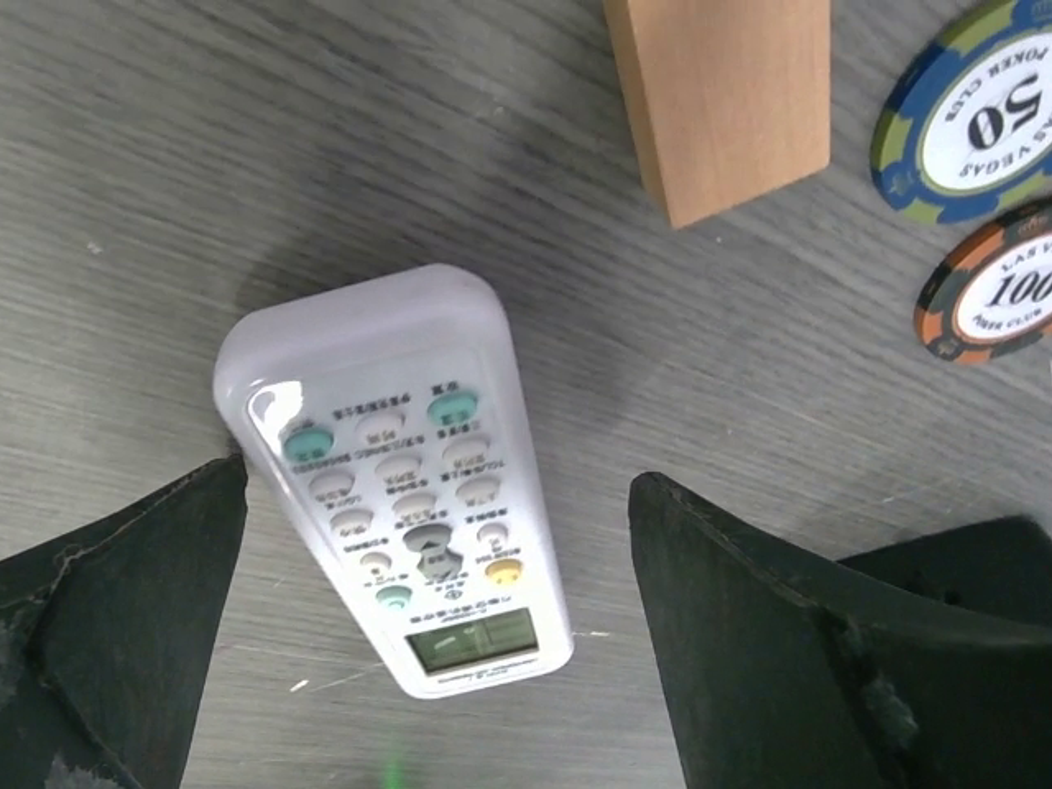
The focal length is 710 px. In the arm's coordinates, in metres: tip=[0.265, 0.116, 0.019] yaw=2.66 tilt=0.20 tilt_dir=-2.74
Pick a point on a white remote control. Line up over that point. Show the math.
White remote control: at (369, 385)
Going straight down, the gripper lands at: (433, 477)
Offset right in the image: about -0.012 m
Offset up in the image: about 0.036 m
Image right, in the arm's axes = (cos(yaw), sin(yaw)) = (cos(2.66), sin(2.66)) = (-0.886, 0.463)
Image up, in the arm's axes = (-sin(yaw), cos(yaw)) = (-0.463, -0.886)
Move = offset right * image right + offset up * image up = -0.012 * (-0.886, 0.463) + 0.036 * (-0.463, -0.886) = (-0.006, -0.037) m
Target = tip + move = (0.265, 0.116) + (-0.006, -0.037) = (0.259, 0.079) m
Distance to move = sqrt((-0.006)^2 + (-0.037)^2) = 0.037 m
Lined up already (within 0.02 m)? 0.037 >= 0.02, so no
